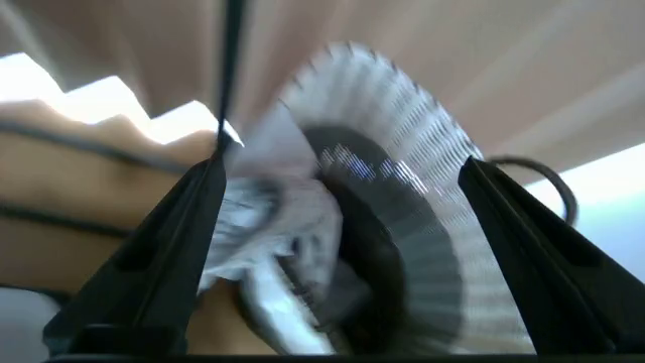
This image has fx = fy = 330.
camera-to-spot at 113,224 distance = 0.604 m
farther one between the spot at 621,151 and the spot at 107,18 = the spot at 621,151
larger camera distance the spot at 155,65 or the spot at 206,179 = the spot at 155,65
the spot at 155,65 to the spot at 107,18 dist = 0.102 m
